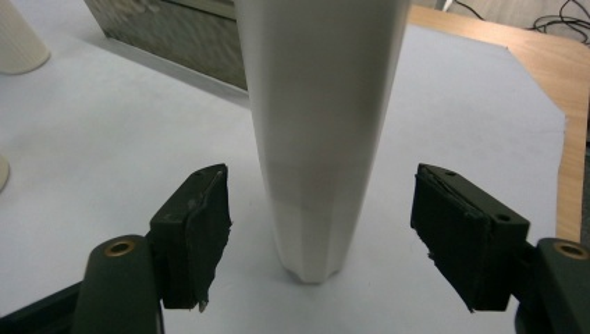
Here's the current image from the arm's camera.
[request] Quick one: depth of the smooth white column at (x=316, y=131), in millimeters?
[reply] approx. 97 millimeters
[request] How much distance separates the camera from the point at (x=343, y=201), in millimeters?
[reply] approx. 128 millimeters
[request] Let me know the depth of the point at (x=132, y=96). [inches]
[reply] approx. 12.4 inches
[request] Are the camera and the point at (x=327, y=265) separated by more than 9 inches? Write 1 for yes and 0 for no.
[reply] 0
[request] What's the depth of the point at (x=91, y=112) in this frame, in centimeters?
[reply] approx. 30.3 centimeters
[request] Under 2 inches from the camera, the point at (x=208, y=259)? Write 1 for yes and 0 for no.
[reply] 0
